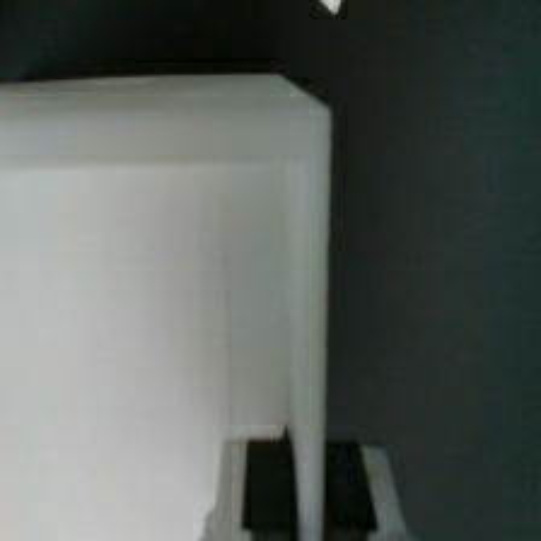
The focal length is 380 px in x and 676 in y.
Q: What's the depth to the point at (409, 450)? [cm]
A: Its depth is about 20.5cm.
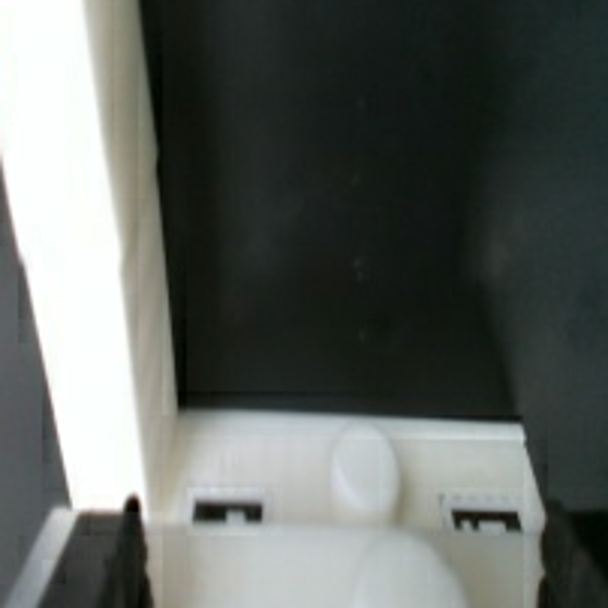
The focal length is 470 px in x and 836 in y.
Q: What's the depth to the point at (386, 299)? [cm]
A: Its depth is about 14.2cm.
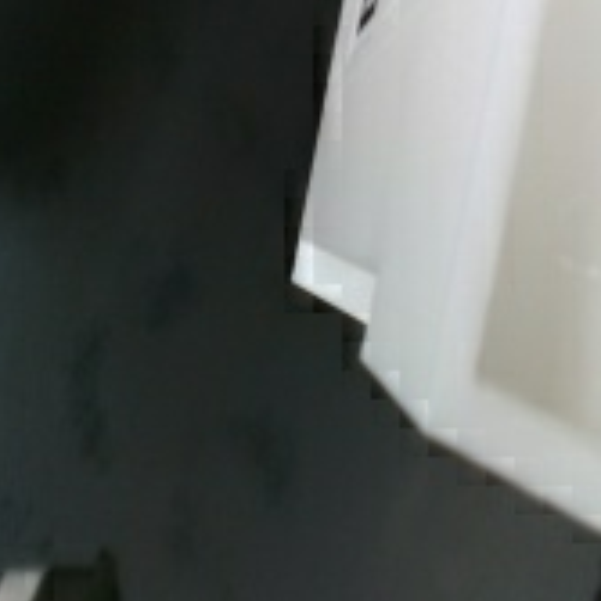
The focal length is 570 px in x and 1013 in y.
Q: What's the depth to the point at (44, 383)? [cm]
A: Its depth is about 17.1cm.
